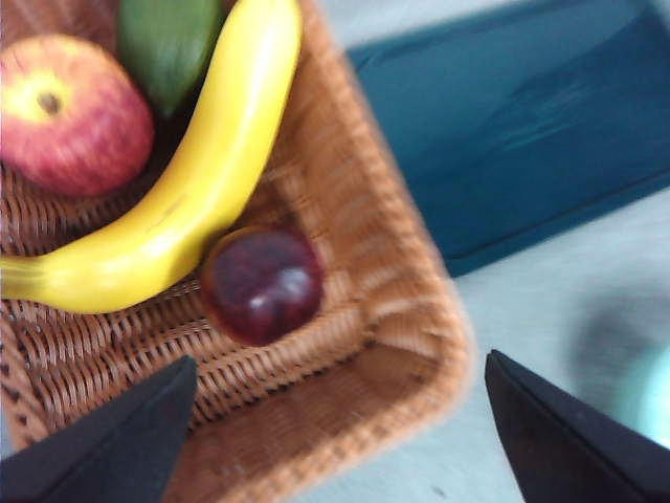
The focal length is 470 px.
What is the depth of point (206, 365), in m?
0.26
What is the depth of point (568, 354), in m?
0.30
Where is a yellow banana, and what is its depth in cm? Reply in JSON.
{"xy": [200, 200], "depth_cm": 23.6}
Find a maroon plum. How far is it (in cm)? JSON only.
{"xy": [263, 286], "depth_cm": 21.4}
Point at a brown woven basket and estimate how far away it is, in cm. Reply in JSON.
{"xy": [387, 315], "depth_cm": 26.0}
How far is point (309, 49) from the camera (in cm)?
25.6
